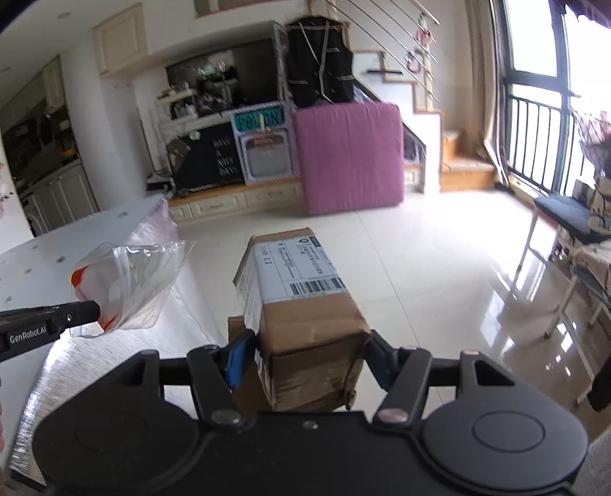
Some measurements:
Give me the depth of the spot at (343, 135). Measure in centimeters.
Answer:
It's about 171 cm away.
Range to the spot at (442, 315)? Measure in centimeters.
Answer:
It's roughly 116 cm from the lens.
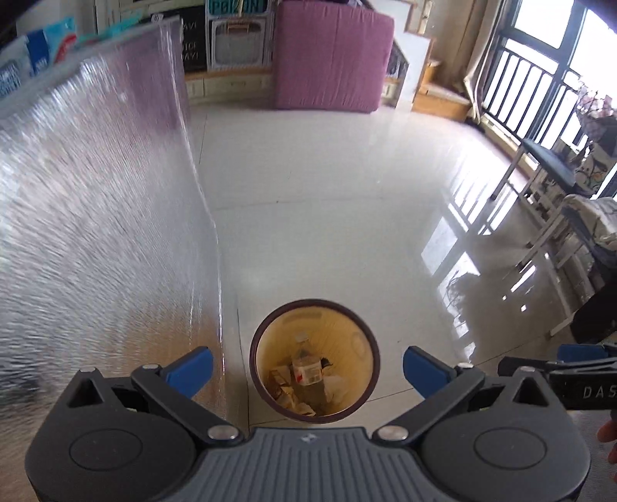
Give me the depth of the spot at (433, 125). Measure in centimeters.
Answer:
It's about 184 cm away.
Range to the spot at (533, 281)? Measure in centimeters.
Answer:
It's roughly 107 cm from the lens.
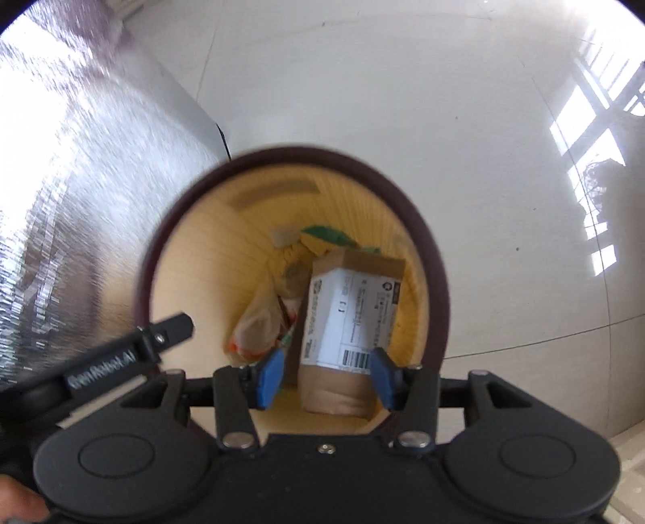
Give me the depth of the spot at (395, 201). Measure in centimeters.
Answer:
It's about 21 cm away.
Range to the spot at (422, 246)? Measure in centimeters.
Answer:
It's roughly 21 cm from the lens.
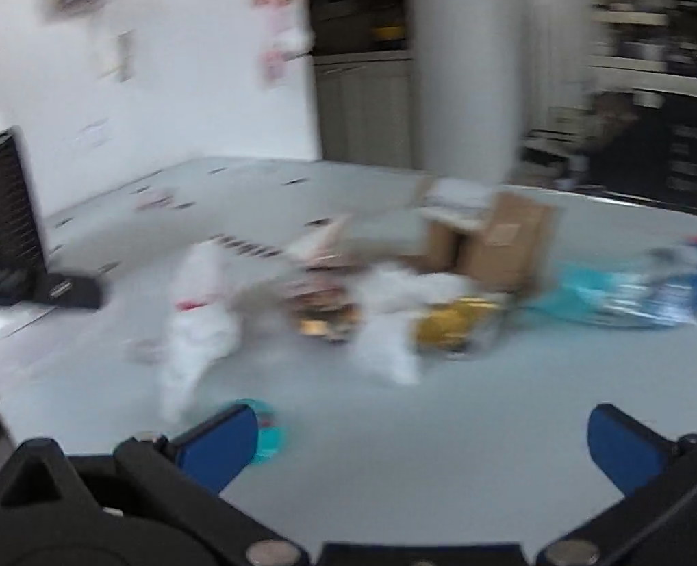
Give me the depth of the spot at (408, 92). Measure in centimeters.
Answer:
It's about 241 cm away.
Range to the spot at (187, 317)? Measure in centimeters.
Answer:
It's roughly 38 cm from the lens.
